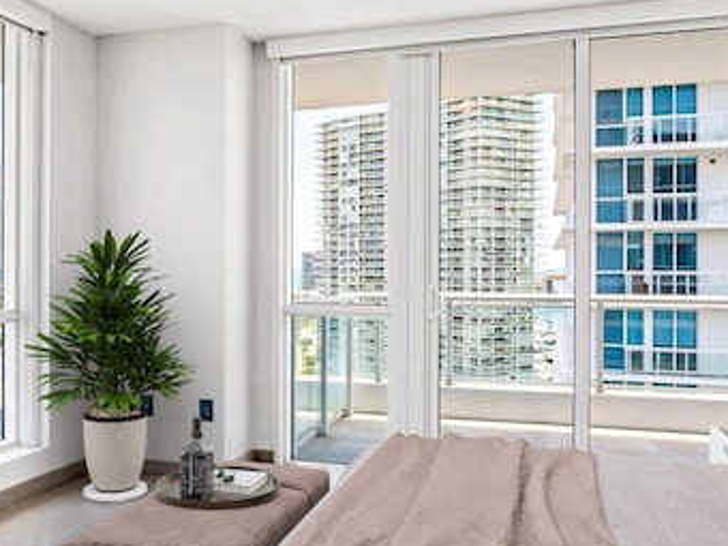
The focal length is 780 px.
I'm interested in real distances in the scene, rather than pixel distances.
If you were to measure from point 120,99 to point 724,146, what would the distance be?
11.2 feet

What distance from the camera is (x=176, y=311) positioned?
4535mm

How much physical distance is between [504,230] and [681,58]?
4.28 ft

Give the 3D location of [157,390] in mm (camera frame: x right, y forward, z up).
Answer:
(-1141, 4256, -649)

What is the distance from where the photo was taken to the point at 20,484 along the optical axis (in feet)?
13.1

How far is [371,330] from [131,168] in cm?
175

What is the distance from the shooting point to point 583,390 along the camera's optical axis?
450cm

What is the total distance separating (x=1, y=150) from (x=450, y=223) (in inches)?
101

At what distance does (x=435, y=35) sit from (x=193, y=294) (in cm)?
203

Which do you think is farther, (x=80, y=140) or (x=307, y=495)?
(x=80, y=140)

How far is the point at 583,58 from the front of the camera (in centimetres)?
445

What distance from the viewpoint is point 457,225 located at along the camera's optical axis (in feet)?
15.3

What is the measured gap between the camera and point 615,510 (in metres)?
2.31

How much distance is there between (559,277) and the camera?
178 inches

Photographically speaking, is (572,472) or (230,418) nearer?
(572,472)

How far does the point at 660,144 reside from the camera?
4.39 metres

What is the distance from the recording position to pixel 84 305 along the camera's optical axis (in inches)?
158

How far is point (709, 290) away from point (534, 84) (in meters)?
1.47

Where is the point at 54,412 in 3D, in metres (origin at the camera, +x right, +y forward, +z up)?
(-1.74, 4.29, -0.78)

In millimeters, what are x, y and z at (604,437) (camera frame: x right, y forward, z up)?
(1338, 4530, -922)
